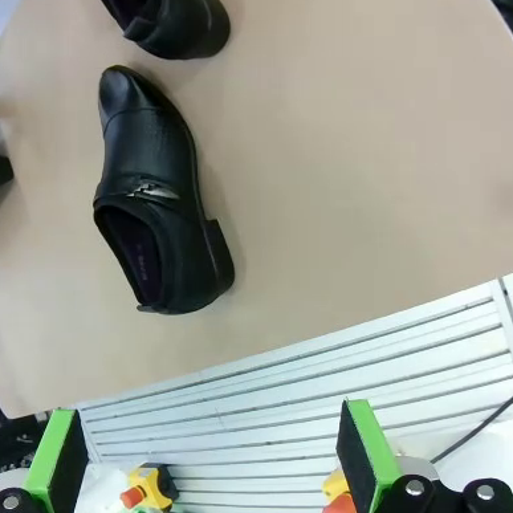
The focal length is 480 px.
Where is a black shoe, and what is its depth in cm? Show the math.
Location: (172, 255)
Edge pixels: (95, 207), (197, 174)
Span in pixels = √((197 - 95)² + (207 - 174)²) = 107 px
Actual span ≈ 10.3 cm
Distance from the camera = focal length × actual span / span in pixels = 480 × 10.3 / 107 = 46.2 cm
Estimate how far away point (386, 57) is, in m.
0.32
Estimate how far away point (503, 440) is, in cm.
43.6
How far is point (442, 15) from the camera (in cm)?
28.0
